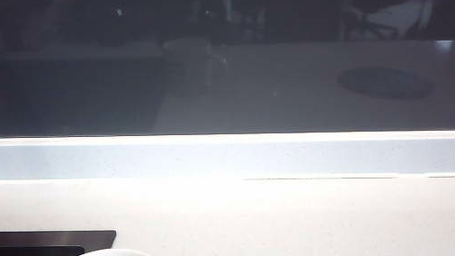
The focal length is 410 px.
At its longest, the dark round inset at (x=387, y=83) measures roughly 11 cm.
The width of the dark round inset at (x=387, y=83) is 4 cm.
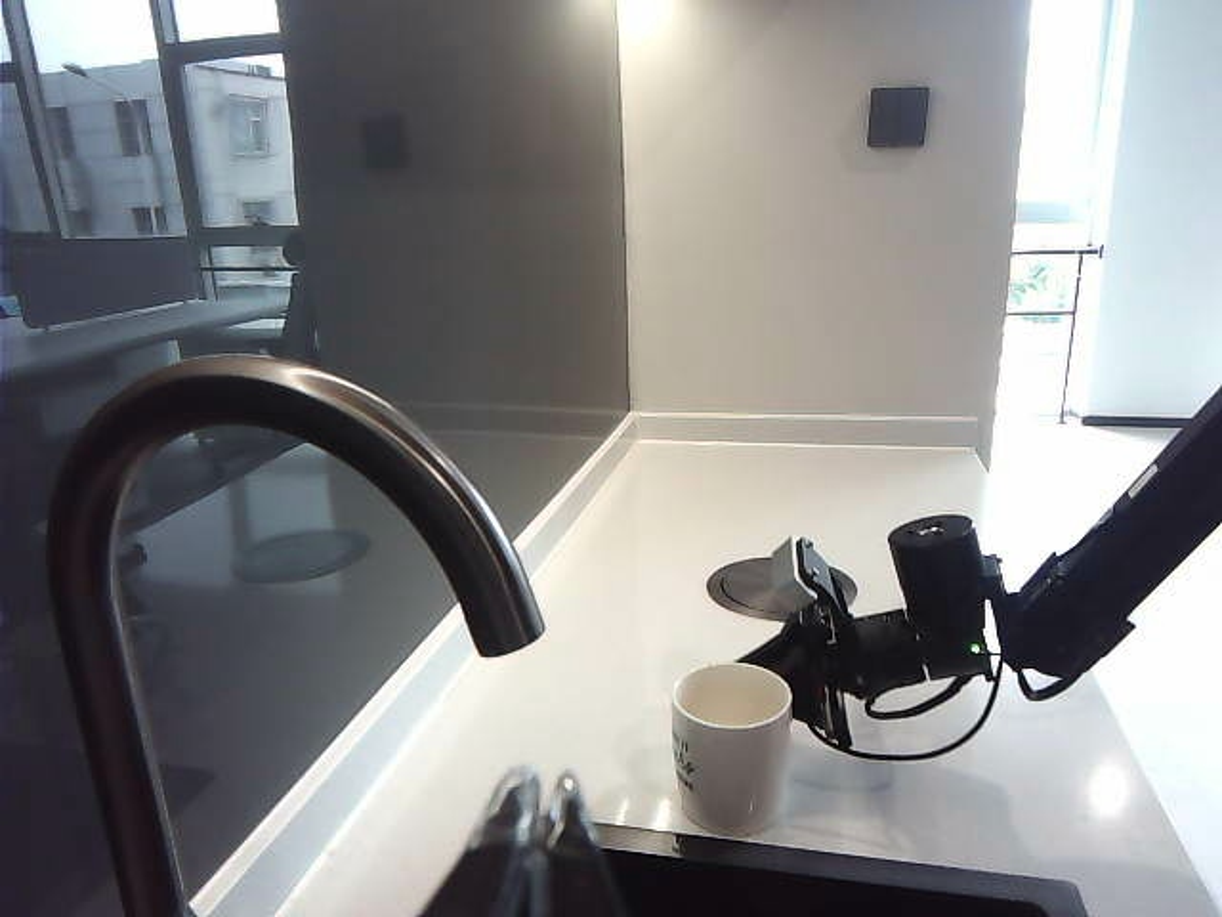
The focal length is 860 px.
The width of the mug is 8 cm.
